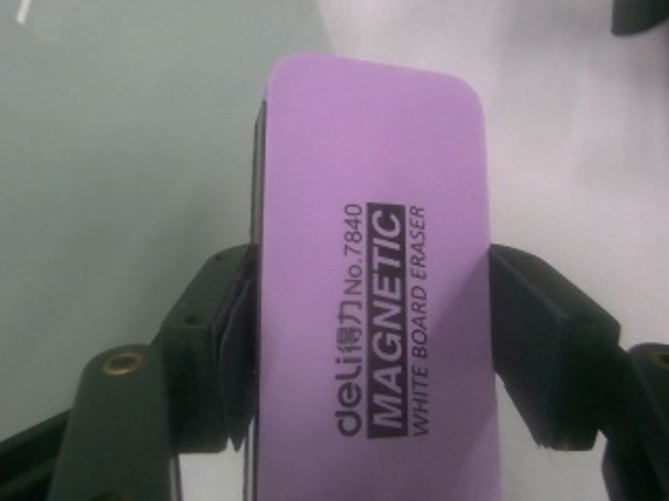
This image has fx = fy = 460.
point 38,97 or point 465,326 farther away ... point 38,97
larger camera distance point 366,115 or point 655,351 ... point 366,115
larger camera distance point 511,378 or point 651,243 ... point 651,243
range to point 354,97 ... 8.6 cm
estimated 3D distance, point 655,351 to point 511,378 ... 2.4 cm
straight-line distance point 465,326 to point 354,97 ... 4.8 cm
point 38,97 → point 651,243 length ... 29.5 cm
